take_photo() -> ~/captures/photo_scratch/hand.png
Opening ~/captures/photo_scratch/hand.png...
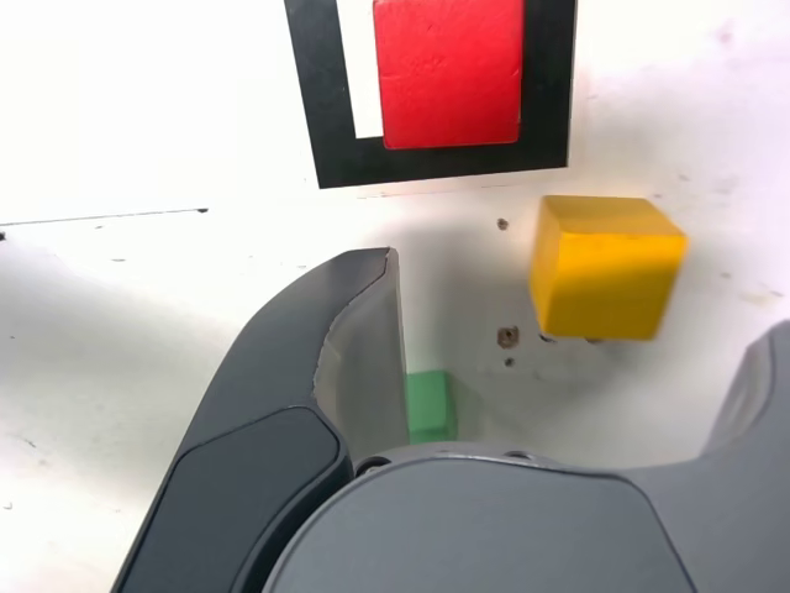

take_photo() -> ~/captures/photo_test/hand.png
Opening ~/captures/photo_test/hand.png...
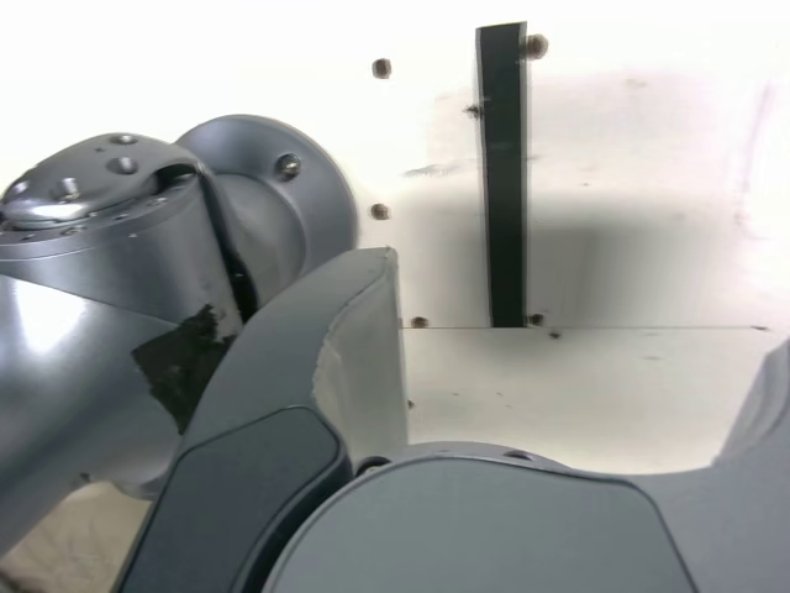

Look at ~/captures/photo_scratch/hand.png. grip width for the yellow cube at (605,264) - 5 centimeters
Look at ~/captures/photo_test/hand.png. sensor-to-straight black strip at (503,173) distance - 22 centimeters
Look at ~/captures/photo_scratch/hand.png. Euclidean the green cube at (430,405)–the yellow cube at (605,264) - 10 centimeters
